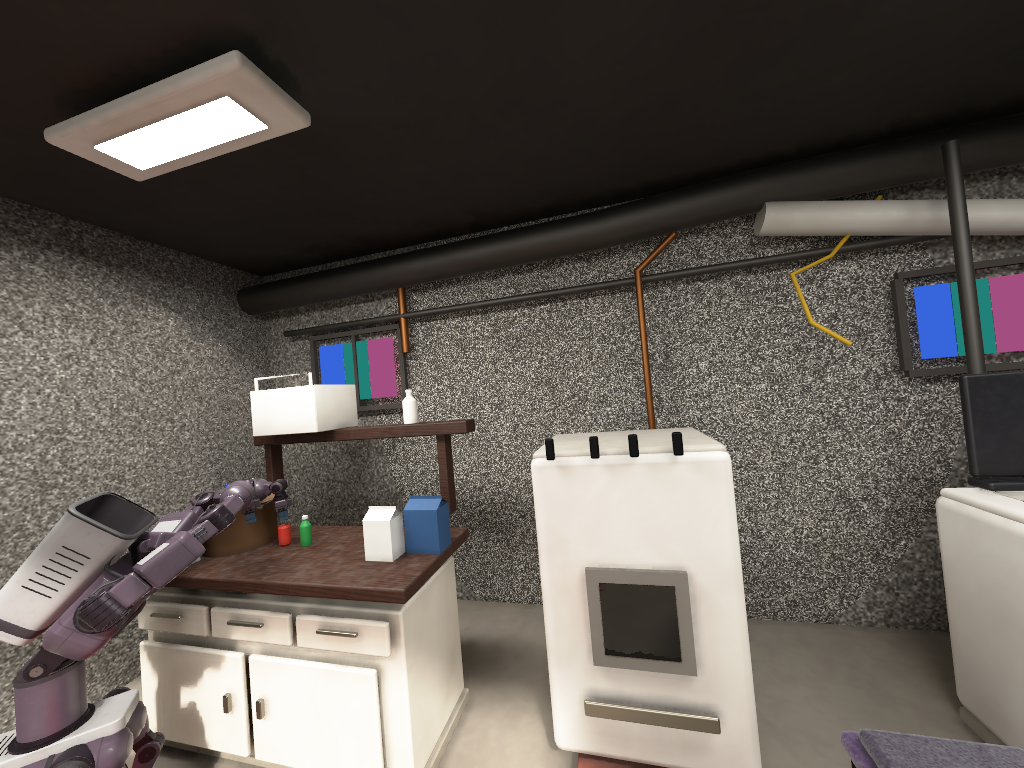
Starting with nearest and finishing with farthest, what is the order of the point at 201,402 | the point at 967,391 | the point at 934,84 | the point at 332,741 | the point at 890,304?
the point at 332,741
the point at 967,391
the point at 934,84
the point at 890,304
the point at 201,402

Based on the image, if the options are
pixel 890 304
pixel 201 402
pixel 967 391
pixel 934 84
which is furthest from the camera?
pixel 201 402

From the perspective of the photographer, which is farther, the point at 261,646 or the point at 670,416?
the point at 670,416

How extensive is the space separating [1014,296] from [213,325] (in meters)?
5.403

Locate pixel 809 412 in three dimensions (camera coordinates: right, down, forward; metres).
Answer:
(1.926, 0.185, 2.440)

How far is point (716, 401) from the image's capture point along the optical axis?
8.474 ft

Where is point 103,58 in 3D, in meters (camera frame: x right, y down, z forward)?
(-1.466, -1.168, 1.352)

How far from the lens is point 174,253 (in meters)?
2.895

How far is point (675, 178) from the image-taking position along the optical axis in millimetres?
2485

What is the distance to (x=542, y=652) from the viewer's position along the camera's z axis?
2.370 metres

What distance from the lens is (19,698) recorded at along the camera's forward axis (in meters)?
1.255

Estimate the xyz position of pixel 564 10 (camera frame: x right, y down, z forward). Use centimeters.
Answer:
(18.4, -130.9, 132.1)

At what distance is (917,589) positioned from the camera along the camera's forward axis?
2.290m

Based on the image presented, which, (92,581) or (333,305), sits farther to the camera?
(333,305)

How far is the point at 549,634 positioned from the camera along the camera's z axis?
1.576m

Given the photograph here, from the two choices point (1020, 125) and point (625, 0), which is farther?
point (1020, 125)

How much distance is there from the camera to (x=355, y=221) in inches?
106.10

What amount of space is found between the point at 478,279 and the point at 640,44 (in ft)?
5.941

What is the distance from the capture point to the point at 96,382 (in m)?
2.392

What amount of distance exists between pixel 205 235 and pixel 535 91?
2546 millimetres

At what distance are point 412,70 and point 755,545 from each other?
325.2cm

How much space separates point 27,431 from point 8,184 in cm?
132.0

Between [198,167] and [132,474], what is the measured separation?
80.18 inches
